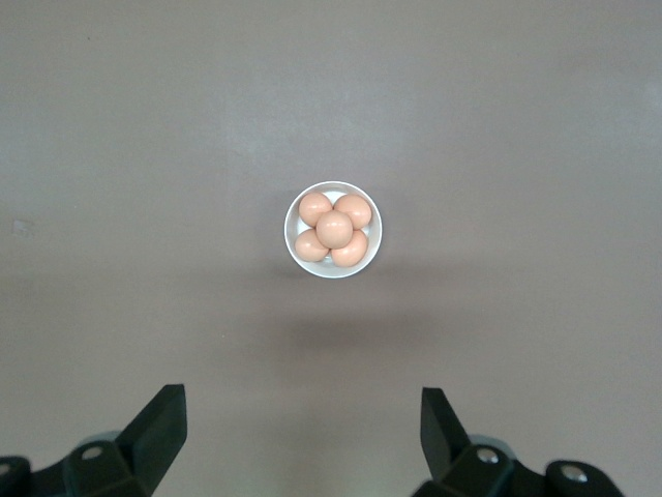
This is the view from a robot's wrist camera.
Can you confirm the jaws are lined up with the bowl at x=292, y=237 to within 0.028 m? Reply YES or NO.
Answer:
NO
Which ways, and how much each, should the gripper shift so its fingertips land on the eggs at x=333, y=227 in metres?
Answer:
It needs 0.014 m right, 0.050 m up and 0.316 m forward.
Tool tip moves 0.21 m along its heading. Still short of the bowl at x=292, y=237 afterwards? Reply YES or NO.
Answer:
YES
